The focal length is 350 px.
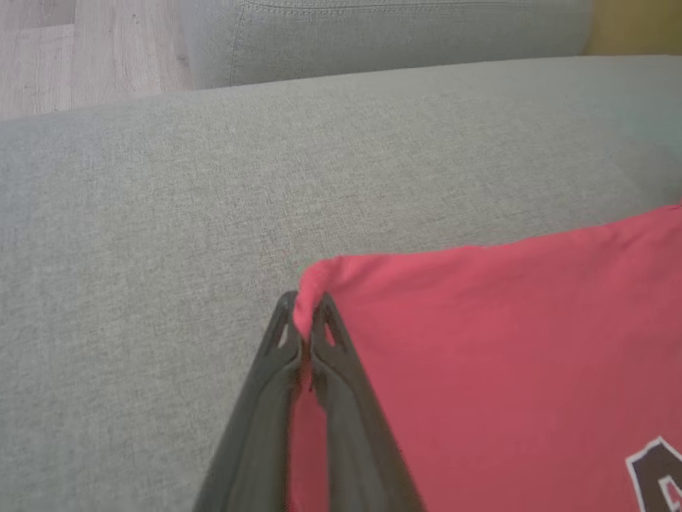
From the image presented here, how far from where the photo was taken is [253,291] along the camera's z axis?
16.8cm

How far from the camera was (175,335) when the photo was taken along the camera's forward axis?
151 mm

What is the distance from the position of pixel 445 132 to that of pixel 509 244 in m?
0.09

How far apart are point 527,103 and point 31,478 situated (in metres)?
0.38

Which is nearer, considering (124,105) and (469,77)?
(124,105)

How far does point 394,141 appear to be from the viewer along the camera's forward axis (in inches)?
9.32

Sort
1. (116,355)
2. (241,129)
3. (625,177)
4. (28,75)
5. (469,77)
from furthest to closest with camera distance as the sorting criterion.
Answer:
(28,75)
(469,77)
(625,177)
(241,129)
(116,355)

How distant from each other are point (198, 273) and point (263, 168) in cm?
7.8

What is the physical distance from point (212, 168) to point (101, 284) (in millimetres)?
90

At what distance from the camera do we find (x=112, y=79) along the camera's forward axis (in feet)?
2.37

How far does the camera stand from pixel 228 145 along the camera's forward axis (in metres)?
0.21

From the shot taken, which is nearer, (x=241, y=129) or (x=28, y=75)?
(x=241, y=129)

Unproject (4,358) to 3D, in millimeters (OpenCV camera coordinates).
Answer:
(-150, 46, 134)

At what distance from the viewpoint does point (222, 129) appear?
0.727 ft

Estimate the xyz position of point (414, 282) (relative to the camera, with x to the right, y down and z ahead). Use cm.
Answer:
(3.6, 1.3, 17.6)

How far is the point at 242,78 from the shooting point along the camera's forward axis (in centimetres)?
40.8

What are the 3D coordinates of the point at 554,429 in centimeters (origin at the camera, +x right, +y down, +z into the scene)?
(9.6, 7.8, 15.9)

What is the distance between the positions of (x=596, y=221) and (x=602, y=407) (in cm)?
11.5

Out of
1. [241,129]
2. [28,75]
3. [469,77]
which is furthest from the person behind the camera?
[28,75]

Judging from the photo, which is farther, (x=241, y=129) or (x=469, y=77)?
(x=469, y=77)

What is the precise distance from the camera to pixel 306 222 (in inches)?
7.56

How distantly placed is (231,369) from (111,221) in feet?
0.34

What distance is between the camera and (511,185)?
231 mm
